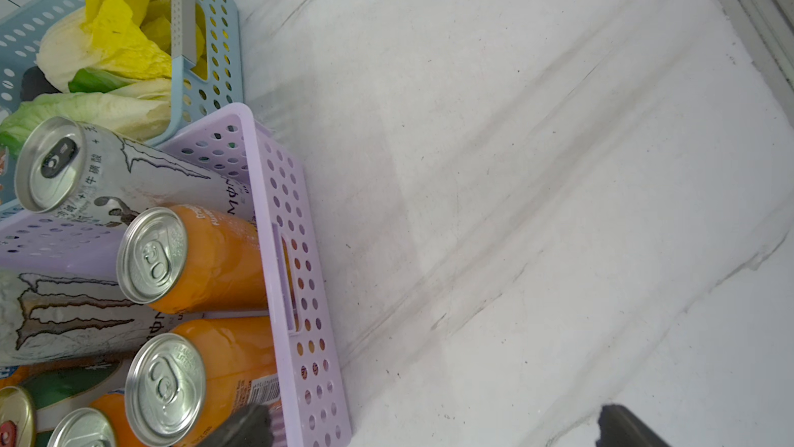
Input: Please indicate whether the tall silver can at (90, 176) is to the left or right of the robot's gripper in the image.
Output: left
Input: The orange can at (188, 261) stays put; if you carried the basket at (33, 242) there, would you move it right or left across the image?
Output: right
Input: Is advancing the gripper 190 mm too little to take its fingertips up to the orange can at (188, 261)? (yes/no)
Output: no
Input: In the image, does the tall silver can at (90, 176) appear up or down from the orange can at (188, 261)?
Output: up
